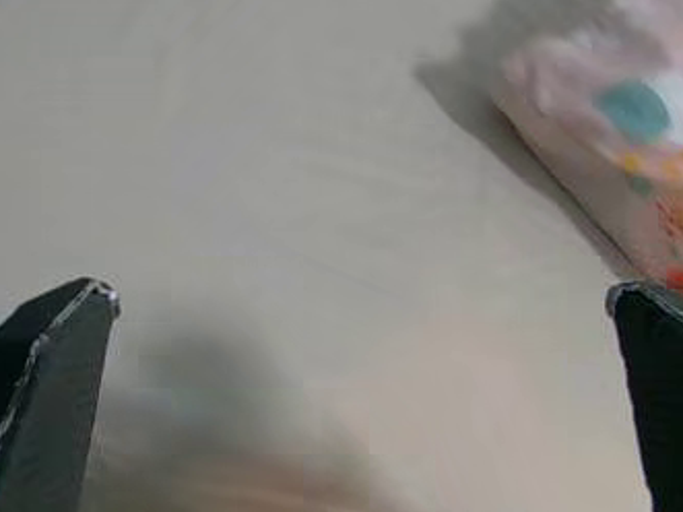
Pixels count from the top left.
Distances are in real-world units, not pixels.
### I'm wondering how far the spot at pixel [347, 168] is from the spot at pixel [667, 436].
48.5 centimeters

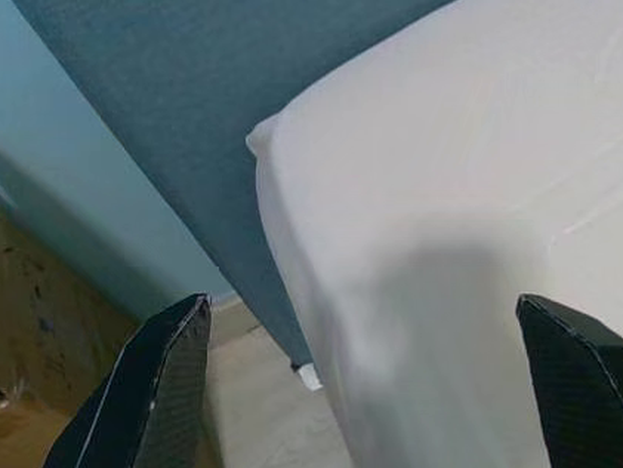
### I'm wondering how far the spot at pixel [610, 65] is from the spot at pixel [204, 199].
28.1 centimeters

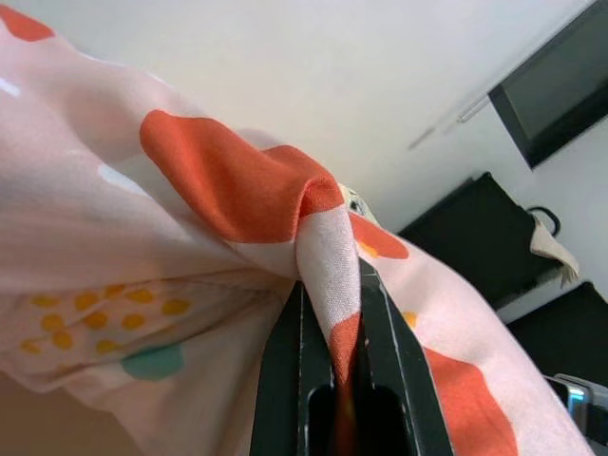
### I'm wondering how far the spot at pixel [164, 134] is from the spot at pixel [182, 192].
2.1 centimeters

